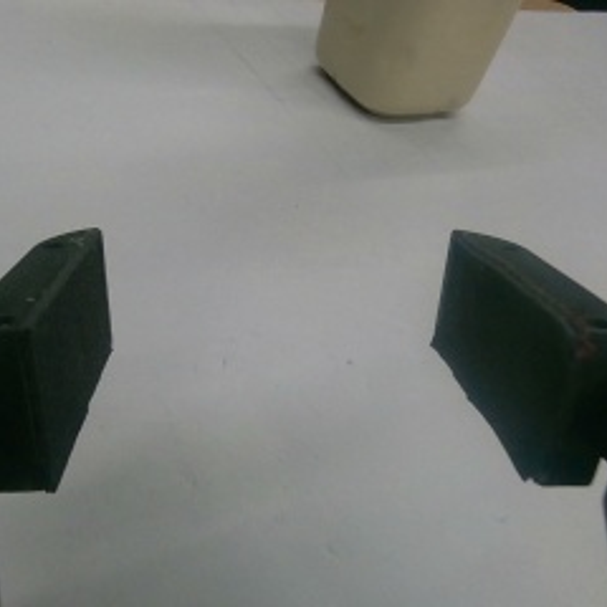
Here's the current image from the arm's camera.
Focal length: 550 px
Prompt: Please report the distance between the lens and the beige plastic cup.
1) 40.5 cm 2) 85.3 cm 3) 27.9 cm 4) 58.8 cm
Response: 3)

